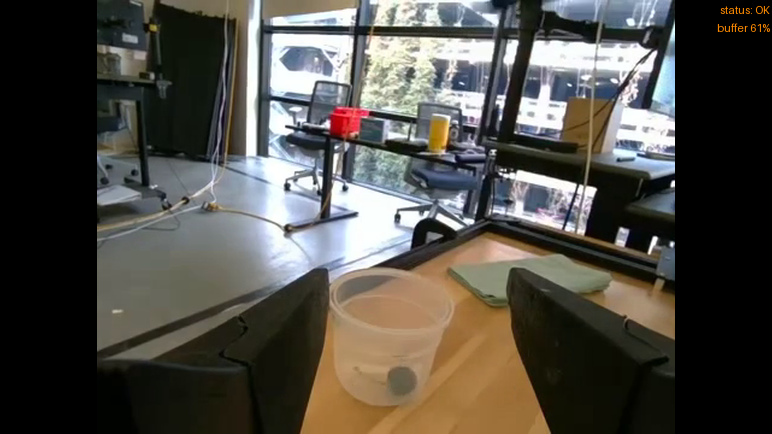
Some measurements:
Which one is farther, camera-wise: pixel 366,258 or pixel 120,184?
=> pixel 120,184
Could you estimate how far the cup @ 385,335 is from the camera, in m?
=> 0.29m
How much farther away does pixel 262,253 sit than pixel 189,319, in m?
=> 0.74m
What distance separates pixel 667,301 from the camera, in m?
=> 0.60m
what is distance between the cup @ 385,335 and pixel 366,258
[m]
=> 2.35m
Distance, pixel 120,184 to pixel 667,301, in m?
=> 3.56m
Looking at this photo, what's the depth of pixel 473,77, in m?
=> 3.42m
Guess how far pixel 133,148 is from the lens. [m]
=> 3.67m
